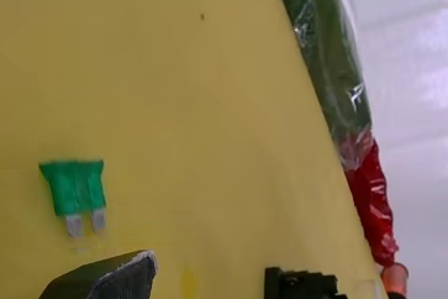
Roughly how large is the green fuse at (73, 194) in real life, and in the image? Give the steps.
Real span ≈ 1.9 cm
Opposite edges: (71, 161), (76, 236)
Apparent span = √((76 − 71)² + (236 − 161)²) = 75 px
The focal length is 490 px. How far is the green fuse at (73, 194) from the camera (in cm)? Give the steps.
Distance from the camera = focal length × real span / apparent span = 490 × 1.9 / 75 = 12.4 cm
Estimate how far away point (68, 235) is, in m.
0.12
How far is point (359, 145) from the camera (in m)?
0.50
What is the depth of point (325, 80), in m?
0.45
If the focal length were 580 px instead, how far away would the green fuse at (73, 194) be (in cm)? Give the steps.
Distance from the camera = focal length × real span / apparent span = 580 × 1.9 / 75 = 14.7 cm
